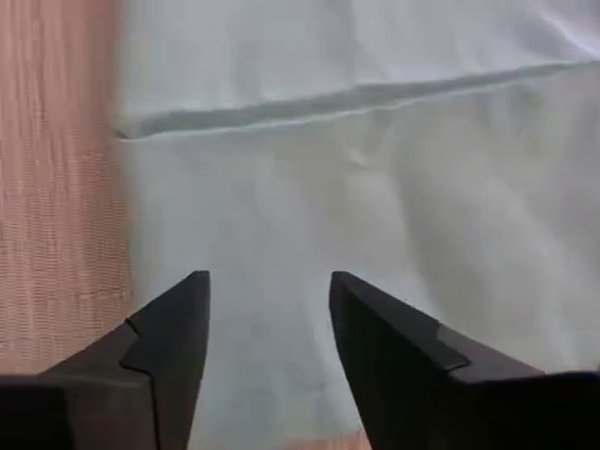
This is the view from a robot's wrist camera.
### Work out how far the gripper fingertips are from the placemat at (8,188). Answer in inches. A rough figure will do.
5

